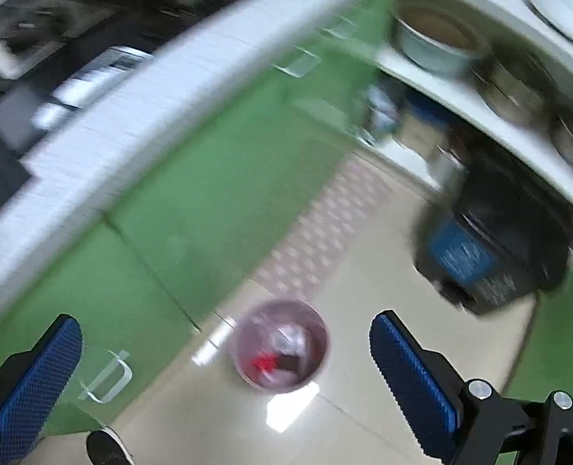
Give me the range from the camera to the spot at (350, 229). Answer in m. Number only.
1.154

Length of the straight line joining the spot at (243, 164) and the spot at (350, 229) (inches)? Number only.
27.0

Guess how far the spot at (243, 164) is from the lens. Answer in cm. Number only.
53.6

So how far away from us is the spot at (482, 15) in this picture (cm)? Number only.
81.6

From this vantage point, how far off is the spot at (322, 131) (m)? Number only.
0.793

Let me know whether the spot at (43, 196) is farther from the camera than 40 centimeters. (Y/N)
N.

